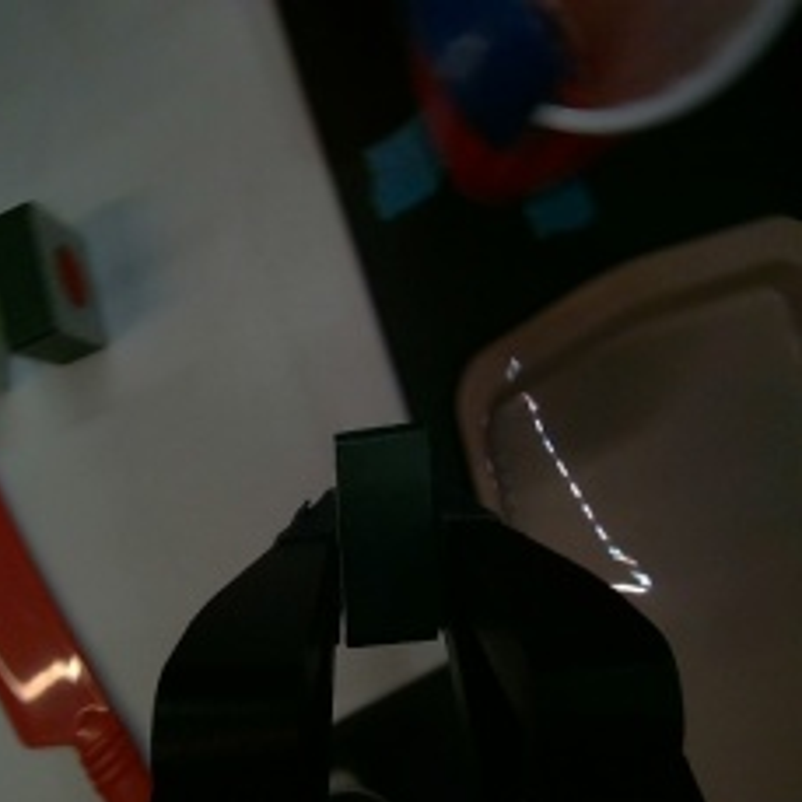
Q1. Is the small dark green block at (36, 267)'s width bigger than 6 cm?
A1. no

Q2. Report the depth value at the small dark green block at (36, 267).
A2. 19.5 cm

